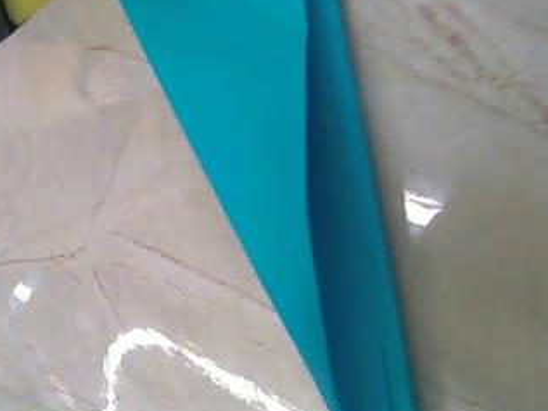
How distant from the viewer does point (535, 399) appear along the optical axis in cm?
9.6

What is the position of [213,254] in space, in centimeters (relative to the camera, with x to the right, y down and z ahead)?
(-1.1, 0.9, 12.5)

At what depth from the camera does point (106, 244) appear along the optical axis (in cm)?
14.3

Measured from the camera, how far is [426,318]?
102 mm

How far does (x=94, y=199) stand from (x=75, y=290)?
0.094 ft

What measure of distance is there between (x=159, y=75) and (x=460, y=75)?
0.169 ft

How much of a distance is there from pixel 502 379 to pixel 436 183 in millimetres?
29

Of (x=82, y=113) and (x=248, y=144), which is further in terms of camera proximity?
(x=82, y=113)

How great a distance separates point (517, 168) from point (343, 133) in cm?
2.4

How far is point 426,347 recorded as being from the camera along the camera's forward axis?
0.10 meters

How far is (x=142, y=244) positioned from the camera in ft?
0.45

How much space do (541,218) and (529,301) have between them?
0.01 metres

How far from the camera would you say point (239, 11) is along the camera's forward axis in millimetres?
103

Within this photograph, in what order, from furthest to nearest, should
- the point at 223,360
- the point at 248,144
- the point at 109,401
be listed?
the point at 109,401 > the point at 223,360 > the point at 248,144

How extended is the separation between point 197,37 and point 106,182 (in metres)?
0.04

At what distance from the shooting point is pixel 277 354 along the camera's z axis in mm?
123

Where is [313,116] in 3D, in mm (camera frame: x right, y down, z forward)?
(5, -13, 102)

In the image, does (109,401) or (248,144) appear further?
(109,401)

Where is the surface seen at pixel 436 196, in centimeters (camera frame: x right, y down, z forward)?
(2.1, -0.1, 9.6)

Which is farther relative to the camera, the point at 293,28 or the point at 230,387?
the point at 230,387

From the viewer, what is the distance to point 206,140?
0.12 meters

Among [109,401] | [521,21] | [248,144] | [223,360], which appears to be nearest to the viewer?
[521,21]

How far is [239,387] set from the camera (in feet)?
0.43
